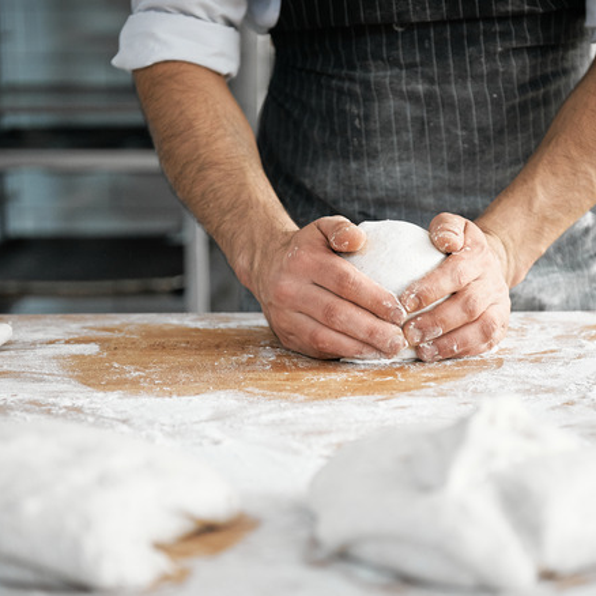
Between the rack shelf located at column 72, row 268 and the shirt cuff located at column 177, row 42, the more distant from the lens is the rack shelf.
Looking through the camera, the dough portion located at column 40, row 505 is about 2.8ft away.
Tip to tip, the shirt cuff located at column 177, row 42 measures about 0.4ft.
